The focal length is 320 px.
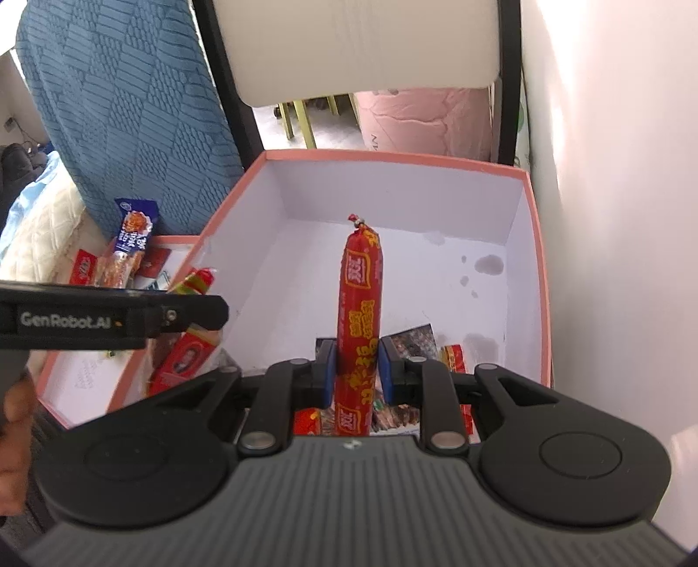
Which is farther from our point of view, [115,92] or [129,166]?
[129,166]

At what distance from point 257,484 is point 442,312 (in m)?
0.312

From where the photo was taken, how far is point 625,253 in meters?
0.339

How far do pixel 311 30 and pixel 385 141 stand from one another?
72.8cm

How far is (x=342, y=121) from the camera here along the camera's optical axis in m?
1.427

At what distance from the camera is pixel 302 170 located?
1.183ft

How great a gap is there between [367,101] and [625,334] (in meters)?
0.901

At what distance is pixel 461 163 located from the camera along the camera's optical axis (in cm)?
31.4

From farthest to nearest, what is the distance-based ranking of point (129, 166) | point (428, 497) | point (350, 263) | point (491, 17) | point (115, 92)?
point (129, 166) → point (115, 92) → point (491, 17) → point (350, 263) → point (428, 497)

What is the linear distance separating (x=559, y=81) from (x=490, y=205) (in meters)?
0.428

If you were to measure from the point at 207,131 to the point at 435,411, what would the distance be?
14.89 inches

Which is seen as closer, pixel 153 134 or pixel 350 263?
pixel 350 263

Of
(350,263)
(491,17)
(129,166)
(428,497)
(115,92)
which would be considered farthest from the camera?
(129,166)

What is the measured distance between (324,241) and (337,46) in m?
0.237

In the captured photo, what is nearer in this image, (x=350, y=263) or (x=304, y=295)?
(x=350, y=263)

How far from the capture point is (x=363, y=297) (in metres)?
0.121

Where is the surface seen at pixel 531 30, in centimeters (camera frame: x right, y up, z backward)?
(42.5, 59.1, -52.9)

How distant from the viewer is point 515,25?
0.225 metres

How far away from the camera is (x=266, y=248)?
38.5cm

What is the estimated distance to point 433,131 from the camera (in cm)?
88.0

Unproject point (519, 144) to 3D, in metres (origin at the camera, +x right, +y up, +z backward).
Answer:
(0.413, 0.326, -0.699)

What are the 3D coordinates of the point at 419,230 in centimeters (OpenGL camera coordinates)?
(7.8, 5.4, -39.8)

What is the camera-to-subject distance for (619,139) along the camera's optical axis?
321 mm
